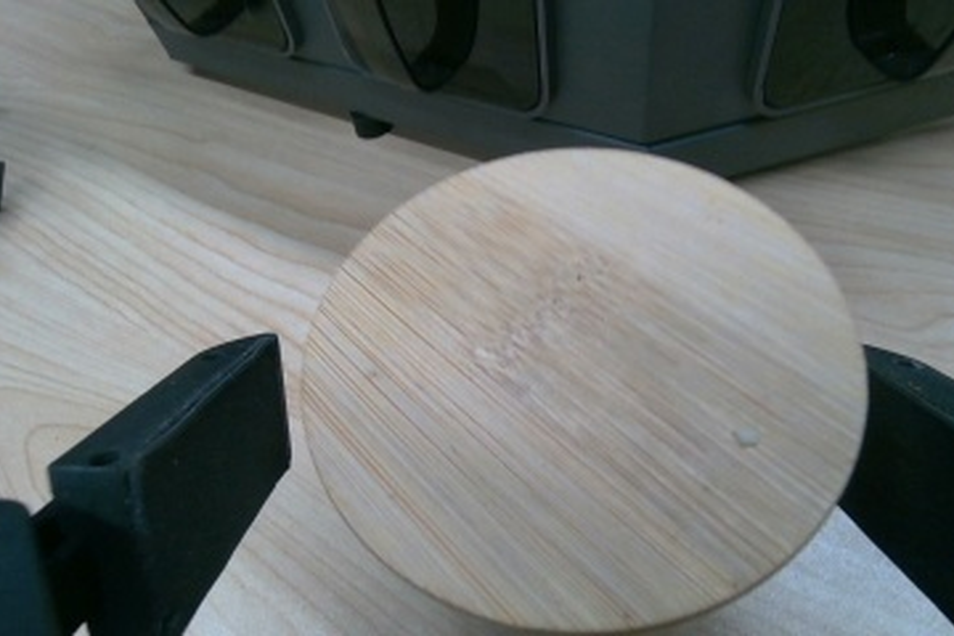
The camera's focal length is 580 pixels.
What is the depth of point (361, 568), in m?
0.142
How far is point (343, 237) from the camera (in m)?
0.210
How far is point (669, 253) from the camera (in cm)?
7.6
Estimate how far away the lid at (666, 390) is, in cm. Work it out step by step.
Real size ≈ 6.5 cm
Endpoints: (303, 390), (865, 390)
Apparent size = 865 - 303 = 562 px
Depth = focal length · real size / apparent size = 580 · 6.5 / 562 = 6.7 cm
